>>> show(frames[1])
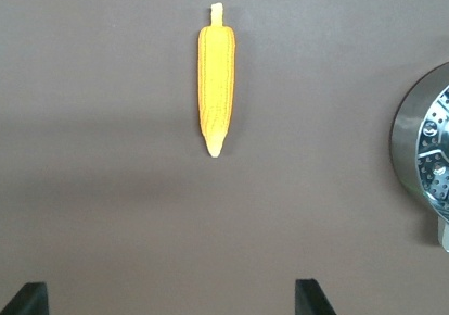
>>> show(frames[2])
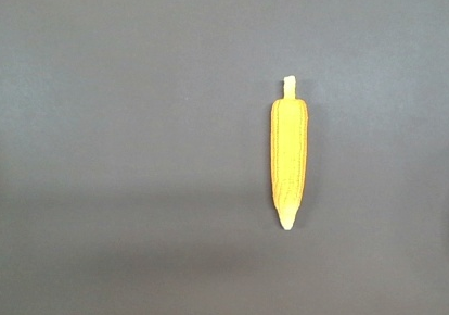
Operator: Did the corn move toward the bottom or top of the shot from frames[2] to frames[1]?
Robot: Top.
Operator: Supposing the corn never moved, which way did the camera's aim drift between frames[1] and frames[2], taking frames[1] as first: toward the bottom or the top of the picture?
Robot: The top.
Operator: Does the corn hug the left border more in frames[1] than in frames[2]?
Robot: Yes.
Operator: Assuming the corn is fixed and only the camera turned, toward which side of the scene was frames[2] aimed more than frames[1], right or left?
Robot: Left.
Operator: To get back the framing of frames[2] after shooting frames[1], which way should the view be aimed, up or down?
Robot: Up.
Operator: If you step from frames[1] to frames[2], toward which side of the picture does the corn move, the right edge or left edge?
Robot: Right edge.
